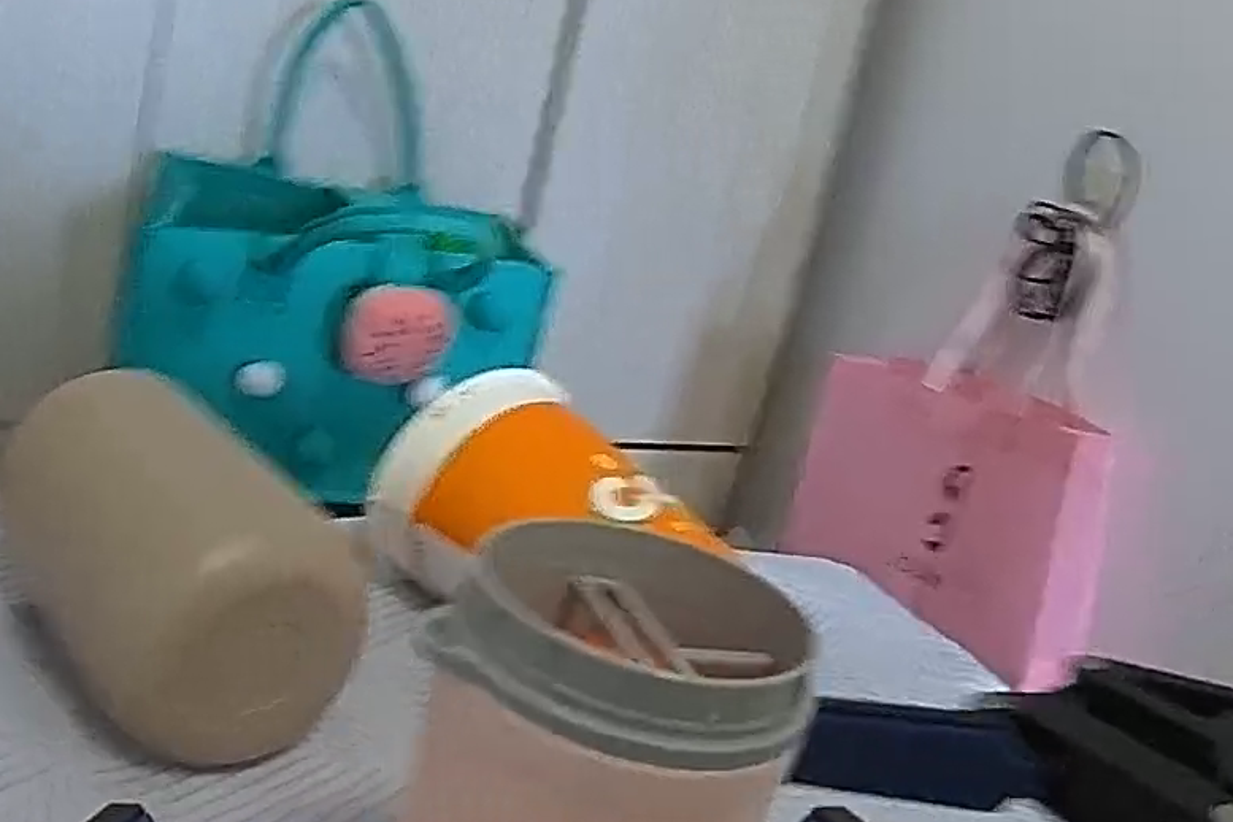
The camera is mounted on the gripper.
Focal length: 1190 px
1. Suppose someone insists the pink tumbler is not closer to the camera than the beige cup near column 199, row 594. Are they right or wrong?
Wrong.
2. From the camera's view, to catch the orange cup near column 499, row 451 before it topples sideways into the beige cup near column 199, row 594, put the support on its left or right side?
Left.
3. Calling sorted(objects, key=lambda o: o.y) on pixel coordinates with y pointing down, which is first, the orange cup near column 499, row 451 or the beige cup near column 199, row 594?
The orange cup.
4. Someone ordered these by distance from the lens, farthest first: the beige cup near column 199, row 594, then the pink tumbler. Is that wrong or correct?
Correct.
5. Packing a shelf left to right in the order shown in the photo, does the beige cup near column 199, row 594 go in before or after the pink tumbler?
Before.
